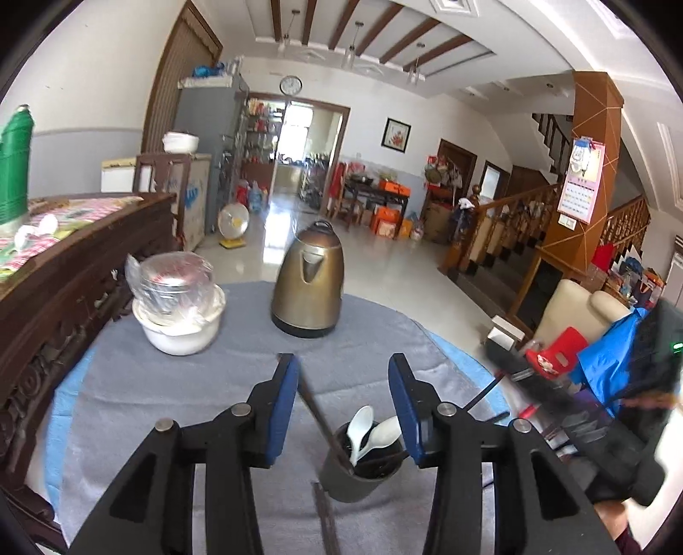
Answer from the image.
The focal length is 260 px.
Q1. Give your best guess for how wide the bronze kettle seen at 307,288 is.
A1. 0.134 m

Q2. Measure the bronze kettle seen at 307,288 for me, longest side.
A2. 0.240 m

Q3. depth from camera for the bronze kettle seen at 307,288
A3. 0.499 m

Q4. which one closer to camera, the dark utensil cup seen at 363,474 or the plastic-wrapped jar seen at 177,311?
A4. the dark utensil cup

